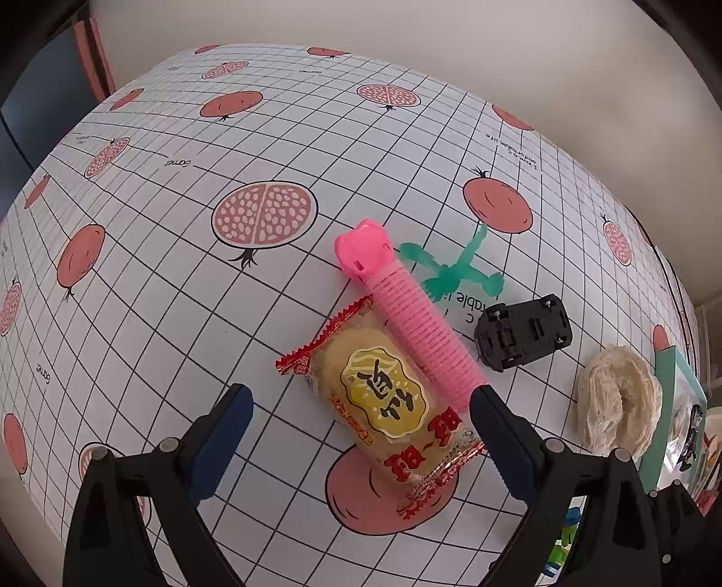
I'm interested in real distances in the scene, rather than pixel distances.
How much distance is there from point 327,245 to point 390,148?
11.4 centimetres

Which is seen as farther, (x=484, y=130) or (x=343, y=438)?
(x=484, y=130)

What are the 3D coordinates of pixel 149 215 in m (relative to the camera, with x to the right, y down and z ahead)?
(-0.164, -0.074, 0.166)

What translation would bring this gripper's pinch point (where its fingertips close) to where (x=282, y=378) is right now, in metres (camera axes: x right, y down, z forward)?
(-0.039, 0.003, 0.011)

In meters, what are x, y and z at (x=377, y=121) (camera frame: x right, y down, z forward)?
(0.020, -0.178, 0.221)

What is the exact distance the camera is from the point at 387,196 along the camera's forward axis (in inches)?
7.34

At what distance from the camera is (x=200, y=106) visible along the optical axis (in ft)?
0.73

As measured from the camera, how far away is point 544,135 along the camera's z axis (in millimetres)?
277

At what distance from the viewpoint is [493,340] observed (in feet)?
0.46

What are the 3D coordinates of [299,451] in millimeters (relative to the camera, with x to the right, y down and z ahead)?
(-29, 74, 128)

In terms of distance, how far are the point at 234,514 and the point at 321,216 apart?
0.19m

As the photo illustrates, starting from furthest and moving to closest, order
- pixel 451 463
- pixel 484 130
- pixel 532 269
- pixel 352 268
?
pixel 484 130, pixel 532 269, pixel 352 268, pixel 451 463

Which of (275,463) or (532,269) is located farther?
(532,269)

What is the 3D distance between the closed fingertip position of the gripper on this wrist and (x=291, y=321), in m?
0.05

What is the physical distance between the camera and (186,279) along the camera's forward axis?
0.15 meters

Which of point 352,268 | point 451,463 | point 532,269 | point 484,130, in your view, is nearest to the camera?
point 451,463

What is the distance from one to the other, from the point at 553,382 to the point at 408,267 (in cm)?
13.6

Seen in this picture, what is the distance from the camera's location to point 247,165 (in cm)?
18.8

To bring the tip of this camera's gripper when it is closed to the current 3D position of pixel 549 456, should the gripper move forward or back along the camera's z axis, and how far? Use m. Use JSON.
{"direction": "back", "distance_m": 0.073}

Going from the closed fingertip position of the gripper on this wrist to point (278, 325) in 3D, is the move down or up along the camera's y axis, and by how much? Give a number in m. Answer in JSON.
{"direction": "up", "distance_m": 0.025}

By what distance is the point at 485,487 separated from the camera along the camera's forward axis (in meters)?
0.13

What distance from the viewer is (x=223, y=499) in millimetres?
112

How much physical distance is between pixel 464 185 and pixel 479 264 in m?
0.08

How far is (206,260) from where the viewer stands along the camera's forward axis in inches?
6.21

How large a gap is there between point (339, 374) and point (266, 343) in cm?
5.1

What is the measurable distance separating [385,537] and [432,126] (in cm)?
33.5

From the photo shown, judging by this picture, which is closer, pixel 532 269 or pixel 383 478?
pixel 383 478
